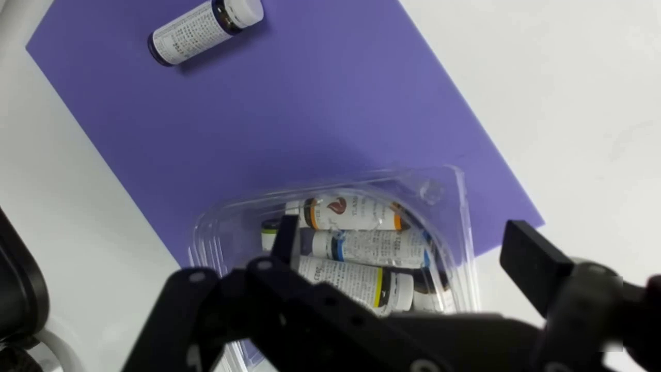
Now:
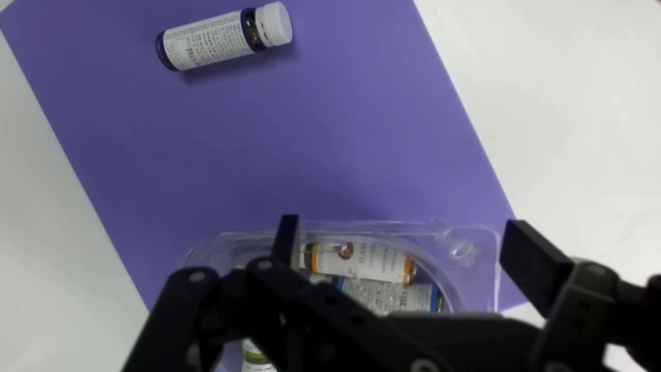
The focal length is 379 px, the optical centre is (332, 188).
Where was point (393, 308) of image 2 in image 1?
[388, 253]
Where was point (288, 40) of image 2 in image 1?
[259, 19]
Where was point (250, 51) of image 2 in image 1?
[227, 36]
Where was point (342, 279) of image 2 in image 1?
[340, 234]
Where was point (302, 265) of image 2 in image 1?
[303, 223]
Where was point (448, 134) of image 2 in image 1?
[422, 81]
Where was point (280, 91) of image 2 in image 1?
[263, 68]
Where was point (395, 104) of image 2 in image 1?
[368, 61]
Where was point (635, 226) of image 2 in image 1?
[622, 142]
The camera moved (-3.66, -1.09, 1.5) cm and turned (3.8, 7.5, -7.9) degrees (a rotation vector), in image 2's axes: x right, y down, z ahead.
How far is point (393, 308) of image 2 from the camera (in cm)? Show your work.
Same point in image 1: (388, 253)
Lens distortion: small
With the camera's turn undone = (388, 253) rotated by (-3.8, -7.5, 7.9) degrees = (327, 282)
Parallax in x = 327 - 393 = -66 px
Pixels from centre = 327 - 332 = -5 px
Depth = (focal length * move right - pixels from centre * move ahead) / parallax = (379 * (-3.66) - (-5) * 1.5) / (-66) = (-1387.14 - (-7.5)) / (-66) = -1379.64 / (-66) = 20.9 cm
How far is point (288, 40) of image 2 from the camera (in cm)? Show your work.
Same point in image 1: (259, 19)
Lens distortion: small
With the camera's turn undone = (259, 19) rotated by (-3.8, -7.5, 7.9) degrees = (232, 32)
Parallax in x = 232 - 288 = -56 px
Pixels from centre = 232 - 332 = -100 px
Depth = (focal length * move right - pixels from centre * move ahead) / parallax = (379 * (-3.66) - (-100) * 1.5) / (-56) = (-1387.14 - (-150)) / (-56) = -1237.14 / (-56) = 22.1 cm
